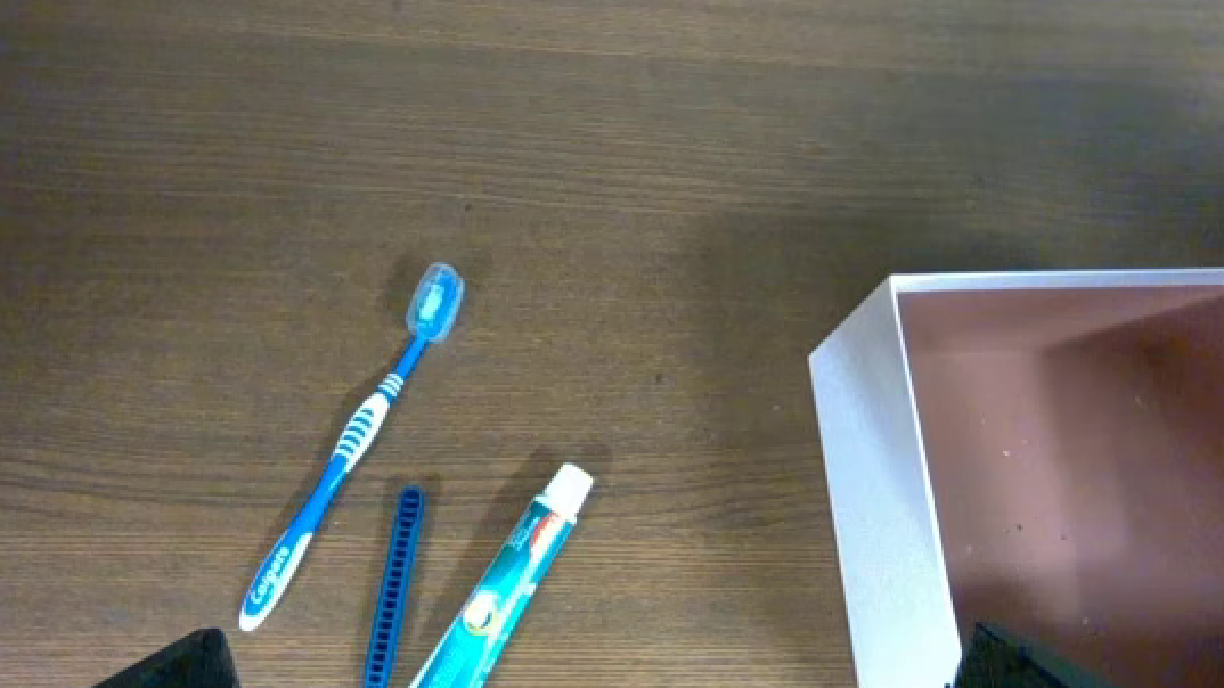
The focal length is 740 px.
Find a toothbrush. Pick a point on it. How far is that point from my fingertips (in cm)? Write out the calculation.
Where the fingertips would meet: at (595, 666), depth ≈ 9.5 cm
Toothbrush: at (443, 288), depth ≈ 35.3 cm
Forward = object depth - fingertip depth = 35.3 - 9.5 = 25.8 cm
Right of the fingertips ≈ -7.5 cm
Down from the fingertips ≈ -8.9 cm
Straight-line distance = sqrt(forward^2 + right^2 + down^2) = sqrt(25.8^2 + (-7.5)^2 + (-8.9)^2) = 28.3 cm
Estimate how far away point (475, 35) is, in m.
0.429
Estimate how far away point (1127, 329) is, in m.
0.368
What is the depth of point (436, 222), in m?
0.390
